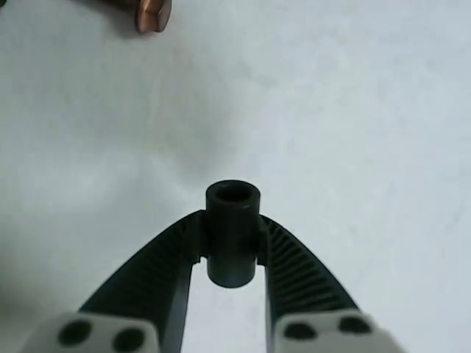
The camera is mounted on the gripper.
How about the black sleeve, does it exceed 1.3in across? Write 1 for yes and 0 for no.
0
